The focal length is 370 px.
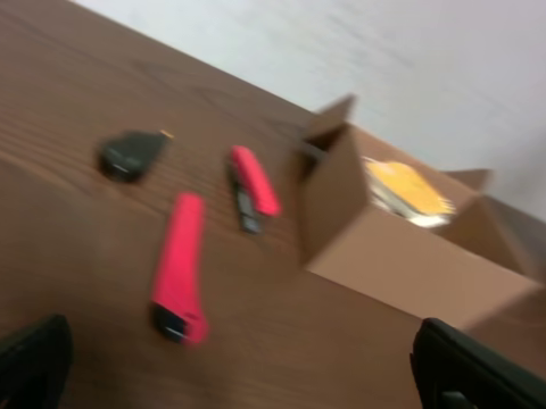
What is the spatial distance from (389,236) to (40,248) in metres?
0.269

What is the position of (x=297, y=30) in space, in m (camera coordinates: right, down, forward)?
(0.035, -0.257, 0.547)

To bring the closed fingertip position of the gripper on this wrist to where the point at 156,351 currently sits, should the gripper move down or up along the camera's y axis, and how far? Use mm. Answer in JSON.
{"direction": "down", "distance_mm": 60}

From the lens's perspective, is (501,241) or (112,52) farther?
(112,52)

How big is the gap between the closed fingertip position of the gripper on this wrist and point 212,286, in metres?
0.197

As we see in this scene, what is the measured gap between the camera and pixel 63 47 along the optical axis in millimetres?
402

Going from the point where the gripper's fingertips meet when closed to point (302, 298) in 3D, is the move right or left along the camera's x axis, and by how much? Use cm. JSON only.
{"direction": "right", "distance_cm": 3.4}

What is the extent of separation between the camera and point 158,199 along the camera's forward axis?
0.321 metres

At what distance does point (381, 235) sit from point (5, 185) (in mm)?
297

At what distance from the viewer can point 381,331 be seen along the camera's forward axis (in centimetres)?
35.6

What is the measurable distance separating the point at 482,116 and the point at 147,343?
698mm

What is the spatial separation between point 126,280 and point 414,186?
291 millimetres

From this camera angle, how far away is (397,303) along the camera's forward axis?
388 millimetres

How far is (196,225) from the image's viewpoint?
0.991 feet

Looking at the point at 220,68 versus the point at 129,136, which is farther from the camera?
the point at 220,68

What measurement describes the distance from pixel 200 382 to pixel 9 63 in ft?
1.141

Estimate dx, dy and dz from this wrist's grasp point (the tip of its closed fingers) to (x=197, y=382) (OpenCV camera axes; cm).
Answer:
(-3.9, 7.9, 13.5)

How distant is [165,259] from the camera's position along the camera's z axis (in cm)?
26.1

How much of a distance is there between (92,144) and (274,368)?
0.246 metres

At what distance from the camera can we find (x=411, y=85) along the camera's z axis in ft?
2.081

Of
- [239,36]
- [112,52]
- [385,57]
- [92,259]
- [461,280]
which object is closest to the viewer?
[92,259]

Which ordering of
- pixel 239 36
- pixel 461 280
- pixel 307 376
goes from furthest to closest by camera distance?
1. pixel 239 36
2. pixel 461 280
3. pixel 307 376

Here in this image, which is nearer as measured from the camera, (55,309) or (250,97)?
(55,309)

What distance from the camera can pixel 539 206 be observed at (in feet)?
2.922

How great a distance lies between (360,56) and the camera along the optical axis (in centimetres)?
58.6

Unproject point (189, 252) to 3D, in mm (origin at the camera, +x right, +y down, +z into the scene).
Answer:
(-64, 37, 276)

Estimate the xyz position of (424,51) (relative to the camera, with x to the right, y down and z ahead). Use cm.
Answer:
(23.4, -23.7, 59.2)
